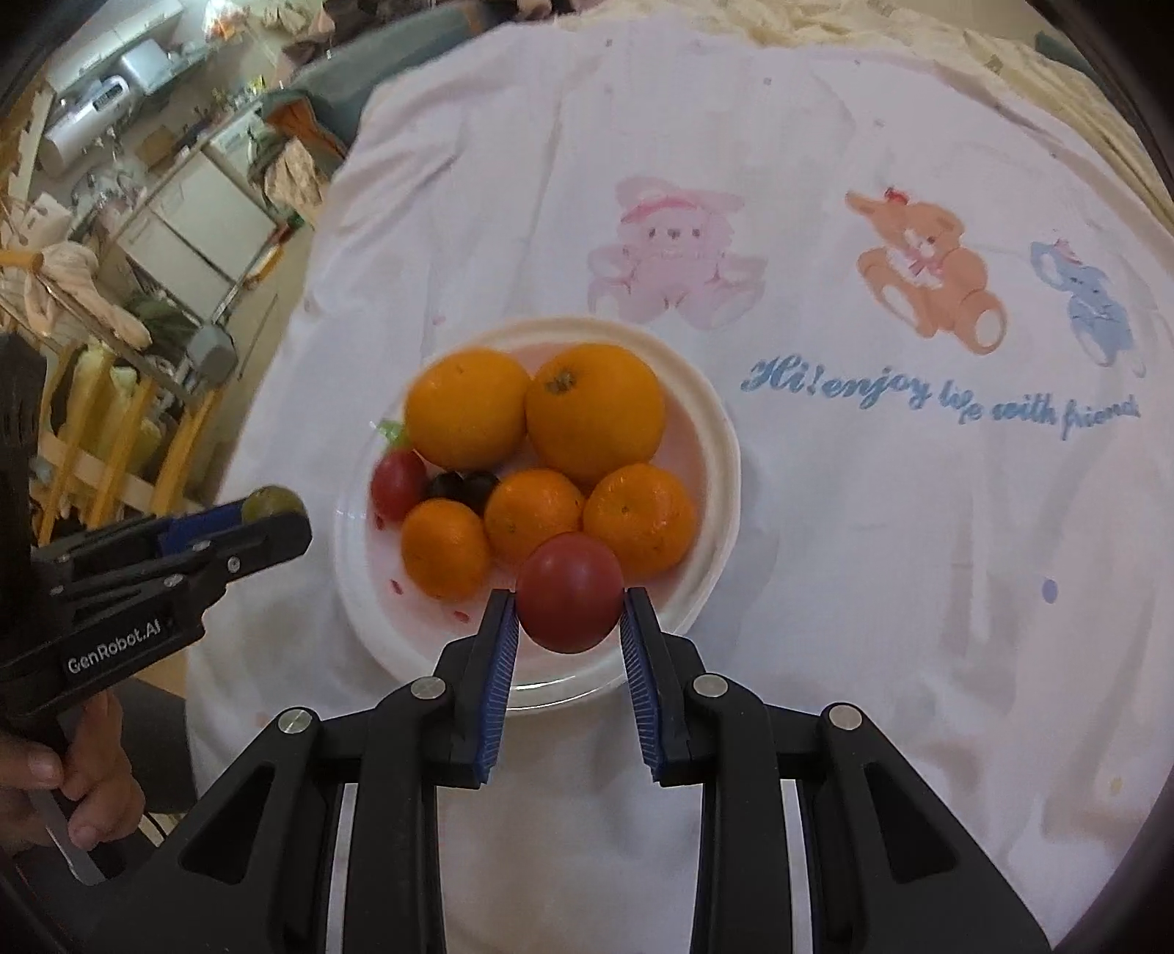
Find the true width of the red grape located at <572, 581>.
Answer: Approximately 28 millimeters.
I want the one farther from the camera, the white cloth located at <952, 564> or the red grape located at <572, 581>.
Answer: The white cloth.
